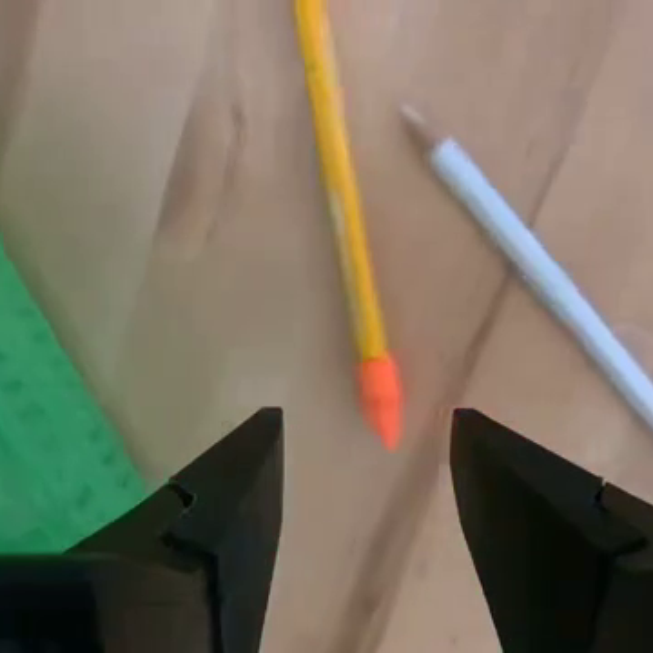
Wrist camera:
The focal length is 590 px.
A stop to keep the white pencil @ (577, 327) from being dragged toward the gripper should go on which side of the white pencil @ (577, 327), right or left, in the camera's view? Left
In the camera image, is it false that the orange pencil @ (341, 218) isn't on the white pencil @ (577, 327)'s right? No
